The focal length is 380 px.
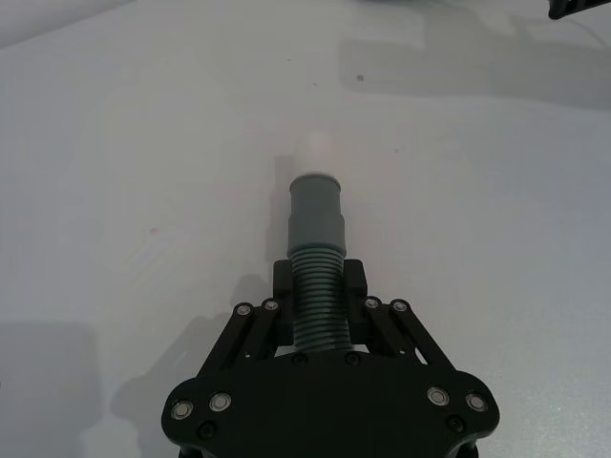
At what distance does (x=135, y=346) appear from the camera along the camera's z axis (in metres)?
0.18

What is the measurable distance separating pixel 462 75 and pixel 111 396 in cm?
27.0

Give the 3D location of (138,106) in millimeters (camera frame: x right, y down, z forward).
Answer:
(-105, -79, 237)

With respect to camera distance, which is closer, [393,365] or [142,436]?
[393,365]

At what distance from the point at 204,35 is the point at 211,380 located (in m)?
0.25

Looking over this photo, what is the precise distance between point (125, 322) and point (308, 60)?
19.5 cm

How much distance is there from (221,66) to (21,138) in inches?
5.19

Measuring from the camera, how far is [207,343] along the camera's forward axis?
17.7 cm

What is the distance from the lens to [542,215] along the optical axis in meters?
0.20

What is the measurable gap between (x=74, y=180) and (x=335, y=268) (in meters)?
0.16

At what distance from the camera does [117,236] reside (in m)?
0.20

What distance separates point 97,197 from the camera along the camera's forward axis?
0.688 ft

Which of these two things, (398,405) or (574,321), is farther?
(574,321)

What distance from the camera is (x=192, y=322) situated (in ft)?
0.59

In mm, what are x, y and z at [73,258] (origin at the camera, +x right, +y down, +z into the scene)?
(-121, 14, 195)

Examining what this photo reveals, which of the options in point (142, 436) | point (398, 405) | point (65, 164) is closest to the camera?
point (398, 405)

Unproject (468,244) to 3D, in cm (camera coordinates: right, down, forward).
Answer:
(8.3, 0.7, 19.1)

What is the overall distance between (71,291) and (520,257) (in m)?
0.23

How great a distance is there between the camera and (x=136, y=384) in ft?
0.56

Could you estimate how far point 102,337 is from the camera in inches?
7.01

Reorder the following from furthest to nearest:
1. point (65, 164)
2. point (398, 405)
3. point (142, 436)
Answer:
1. point (65, 164)
2. point (142, 436)
3. point (398, 405)

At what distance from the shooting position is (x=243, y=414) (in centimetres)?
9.2

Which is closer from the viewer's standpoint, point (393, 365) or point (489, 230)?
point (393, 365)
